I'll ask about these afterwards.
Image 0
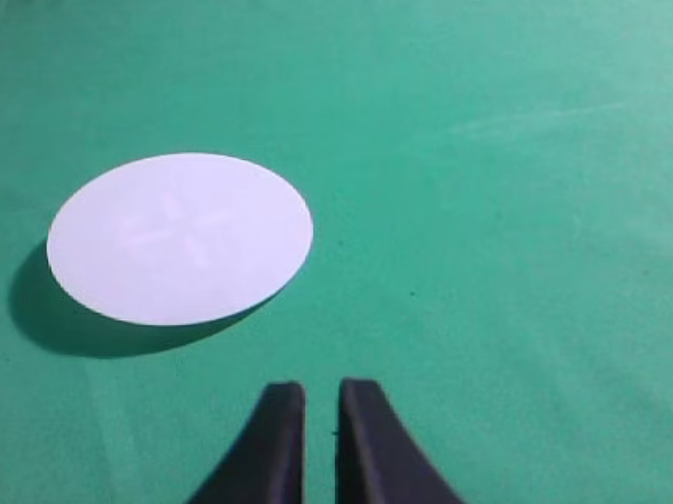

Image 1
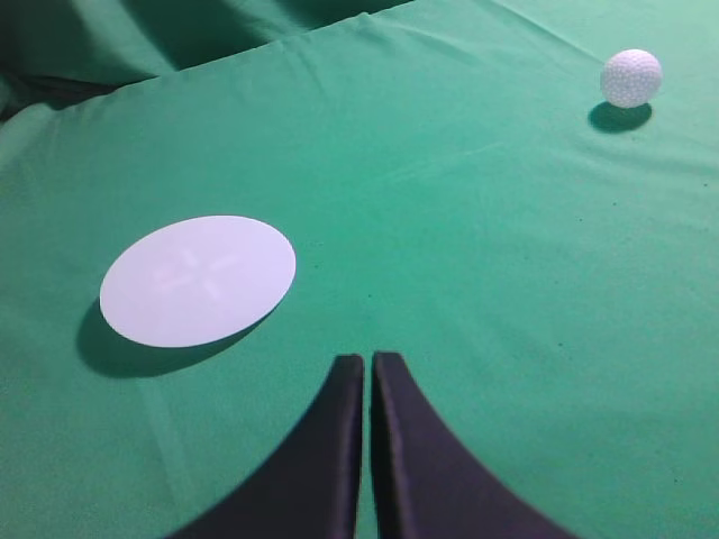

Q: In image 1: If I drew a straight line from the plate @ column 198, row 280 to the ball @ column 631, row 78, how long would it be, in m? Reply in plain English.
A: Straight-line distance, the plate @ column 198, row 280 to the ball @ column 631, row 78: 0.32 m.
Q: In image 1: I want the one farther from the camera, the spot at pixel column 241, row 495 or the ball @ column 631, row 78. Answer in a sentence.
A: Of the spot at pixel column 241, row 495 and the ball @ column 631, row 78, the more distant from the viewpoint is the ball @ column 631, row 78.
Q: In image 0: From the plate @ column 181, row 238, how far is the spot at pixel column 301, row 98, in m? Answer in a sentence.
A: The segment joining the plate @ column 181, row 238 and the spot at pixel column 301, row 98 has a length of 0.14 m.
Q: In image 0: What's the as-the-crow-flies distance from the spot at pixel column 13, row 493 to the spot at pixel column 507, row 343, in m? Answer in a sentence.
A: The spot at pixel column 507, row 343 lies at a distance from the spot at pixel column 13, row 493 of about 0.18 m.
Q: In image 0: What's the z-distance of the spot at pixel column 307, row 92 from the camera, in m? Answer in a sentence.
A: The distance between the lens and the spot at pixel column 307, row 92 is 0.45 m.
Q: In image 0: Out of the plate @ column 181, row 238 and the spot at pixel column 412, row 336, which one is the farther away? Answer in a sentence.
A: Checking the plate @ column 181, row 238 against the spot at pixel column 412, row 336, the farther from the camera turns out to be the plate @ column 181, row 238.
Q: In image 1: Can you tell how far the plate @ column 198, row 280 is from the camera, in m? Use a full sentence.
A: The distance between the camera and the plate @ column 198, row 280 comes out to 0.34 m.
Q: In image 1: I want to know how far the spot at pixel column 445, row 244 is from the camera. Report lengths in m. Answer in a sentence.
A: The depth of the spot at pixel column 445, row 244 is 0.33 m.
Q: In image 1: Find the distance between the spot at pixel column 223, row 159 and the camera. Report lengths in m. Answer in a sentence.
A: The depth at the spot at pixel column 223, row 159 is 0.47 m.
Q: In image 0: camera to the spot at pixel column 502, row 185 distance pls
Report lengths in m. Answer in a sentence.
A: The spot at pixel column 502, row 185 is at a depth of 0.36 m.
